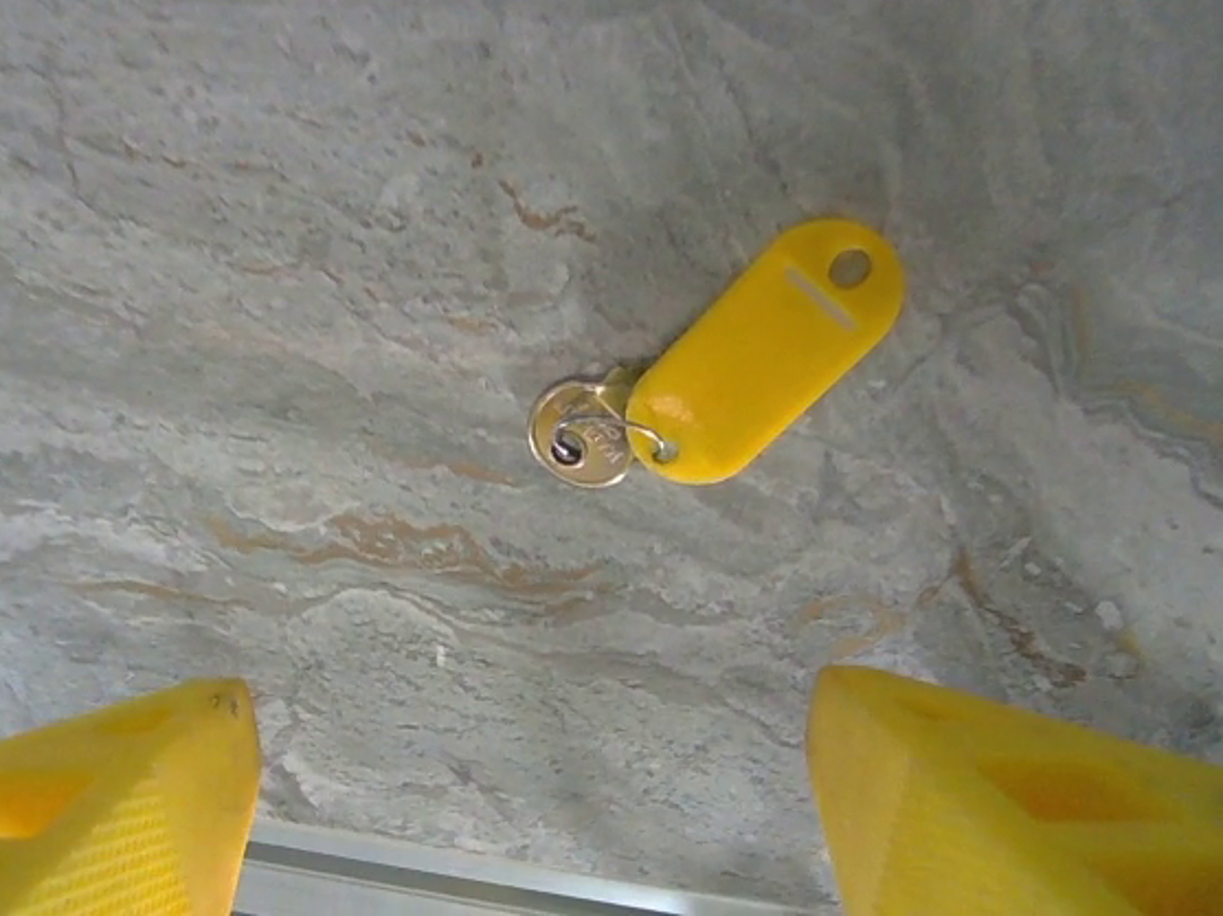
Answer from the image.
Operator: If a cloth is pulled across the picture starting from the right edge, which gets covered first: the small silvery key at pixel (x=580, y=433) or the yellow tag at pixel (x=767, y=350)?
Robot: The yellow tag.
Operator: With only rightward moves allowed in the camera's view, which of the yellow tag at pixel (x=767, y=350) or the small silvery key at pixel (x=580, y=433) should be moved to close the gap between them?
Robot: The small silvery key.
